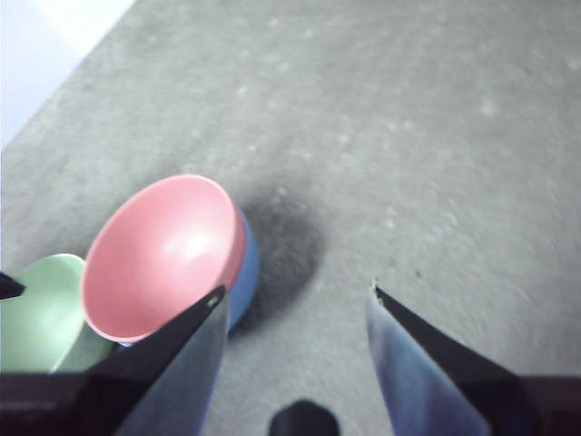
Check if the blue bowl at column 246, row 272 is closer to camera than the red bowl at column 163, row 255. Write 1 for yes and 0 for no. 1
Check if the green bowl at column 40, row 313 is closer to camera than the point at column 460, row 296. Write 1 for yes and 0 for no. 0
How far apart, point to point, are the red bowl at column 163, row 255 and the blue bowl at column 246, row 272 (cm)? 11.7 cm
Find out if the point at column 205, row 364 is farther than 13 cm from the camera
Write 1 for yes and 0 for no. 0
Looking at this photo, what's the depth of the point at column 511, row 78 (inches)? 15.9 in
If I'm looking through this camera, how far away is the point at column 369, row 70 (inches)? 19.2 in
